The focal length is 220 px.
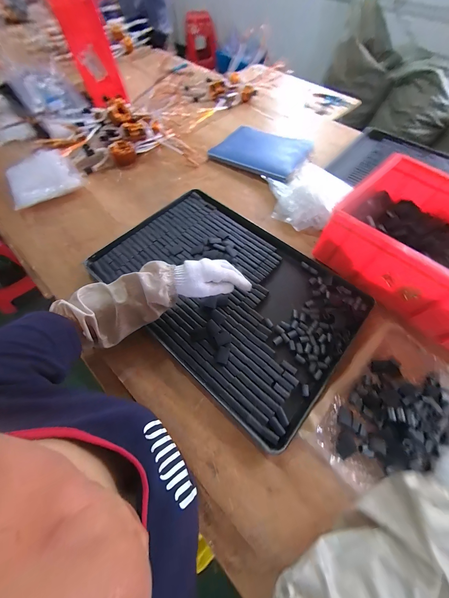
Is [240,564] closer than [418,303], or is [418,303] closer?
[240,564]

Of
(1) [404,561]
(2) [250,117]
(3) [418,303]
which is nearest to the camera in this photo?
(1) [404,561]

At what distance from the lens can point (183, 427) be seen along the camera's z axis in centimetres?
39.9

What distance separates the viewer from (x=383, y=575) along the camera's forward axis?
23.8cm

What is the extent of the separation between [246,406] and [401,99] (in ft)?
7.549

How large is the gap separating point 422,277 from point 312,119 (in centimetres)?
108.7

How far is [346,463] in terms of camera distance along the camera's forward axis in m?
0.373

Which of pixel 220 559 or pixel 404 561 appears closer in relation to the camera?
pixel 404 561

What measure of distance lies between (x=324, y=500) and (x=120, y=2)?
2.420 m

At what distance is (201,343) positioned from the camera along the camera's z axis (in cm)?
45.2

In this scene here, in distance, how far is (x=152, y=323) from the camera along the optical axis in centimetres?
45.7

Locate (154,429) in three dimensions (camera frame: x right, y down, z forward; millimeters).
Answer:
(-92, 171, 286)

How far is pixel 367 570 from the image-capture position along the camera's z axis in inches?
9.56

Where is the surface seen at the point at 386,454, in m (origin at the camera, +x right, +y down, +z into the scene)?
(0.281, 0.270, 0.379)

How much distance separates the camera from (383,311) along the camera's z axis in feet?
1.610

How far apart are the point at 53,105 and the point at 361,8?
220.3cm

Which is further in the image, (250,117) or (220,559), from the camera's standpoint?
(250,117)

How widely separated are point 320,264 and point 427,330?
257mm

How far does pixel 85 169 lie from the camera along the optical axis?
753 millimetres

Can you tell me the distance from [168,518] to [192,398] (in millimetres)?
192

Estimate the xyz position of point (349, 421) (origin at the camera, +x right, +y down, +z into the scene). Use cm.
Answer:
(22.6, 22.2, 39.6)

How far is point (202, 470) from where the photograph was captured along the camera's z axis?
0.370 meters

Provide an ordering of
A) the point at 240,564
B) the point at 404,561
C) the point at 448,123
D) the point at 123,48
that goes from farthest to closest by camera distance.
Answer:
the point at 448,123
the point at 123,48
the point at 240,564
the point at 404,561
